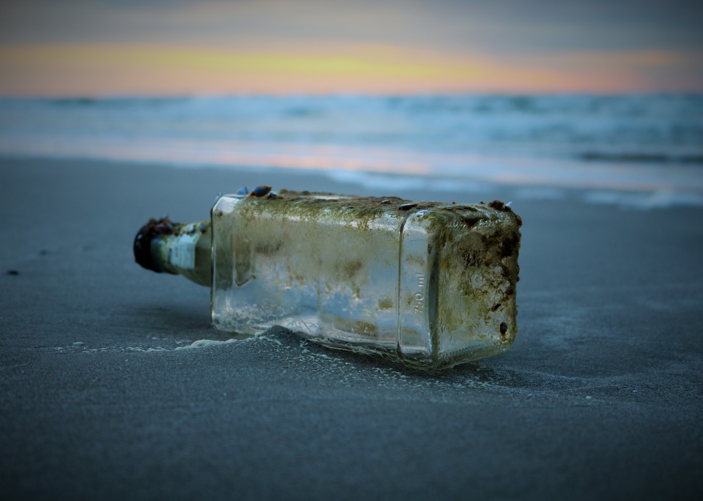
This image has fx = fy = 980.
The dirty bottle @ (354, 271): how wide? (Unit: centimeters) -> Approximately 8.6 cm
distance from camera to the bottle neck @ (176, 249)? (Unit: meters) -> Approximately 0.635 m
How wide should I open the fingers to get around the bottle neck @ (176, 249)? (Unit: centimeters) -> Approximately 3.3 cm
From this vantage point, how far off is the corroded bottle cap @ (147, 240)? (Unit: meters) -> Approximately 0.641 m
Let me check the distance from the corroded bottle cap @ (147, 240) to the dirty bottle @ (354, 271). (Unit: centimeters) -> Approximately 16.0 cm
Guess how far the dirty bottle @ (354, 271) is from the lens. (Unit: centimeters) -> Approximately 55.6 cm
